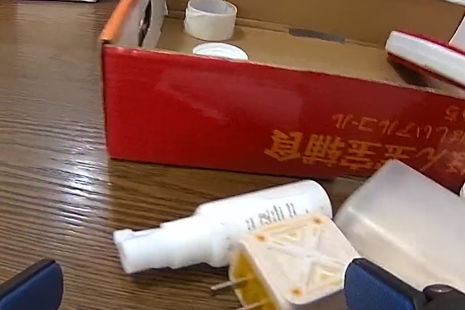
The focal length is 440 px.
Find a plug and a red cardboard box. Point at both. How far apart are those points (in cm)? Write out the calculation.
Plug: pixel (288, 270), depth: about 15.9 cm
Red cardboard box: pixel (317, 104), depth: about 21.5 cm
Difference in the image plane: about 7.2 cm
Depth difference = 21.5 - 15.9 = 5.6 cm
Distance = sqrt(difference in the image plane^2 + depth difference^2) = sqrt(7.2^2 + 5.6^2) = 9.1 cm
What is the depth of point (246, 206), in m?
0.19
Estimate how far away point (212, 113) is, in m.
0.22
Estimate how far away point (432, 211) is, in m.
0.18
